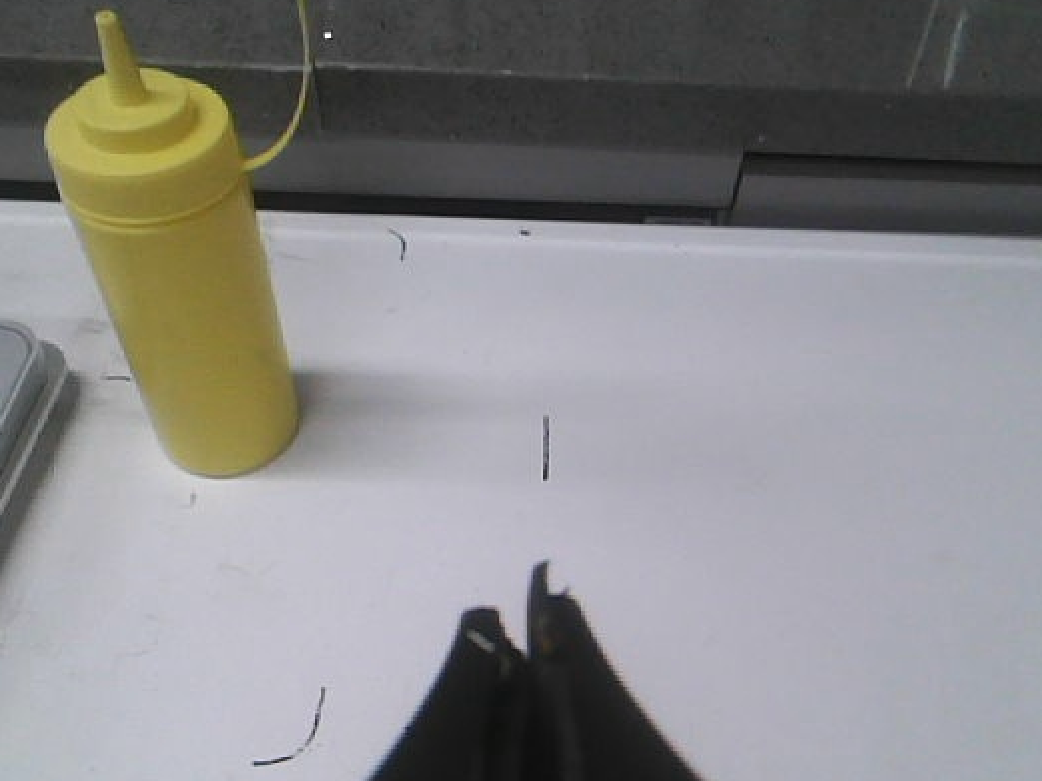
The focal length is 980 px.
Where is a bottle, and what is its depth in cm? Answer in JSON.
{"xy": [143, 143], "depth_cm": 31.6}
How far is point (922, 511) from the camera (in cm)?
43.4
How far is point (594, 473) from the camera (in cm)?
44.4
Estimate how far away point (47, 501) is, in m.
0.424
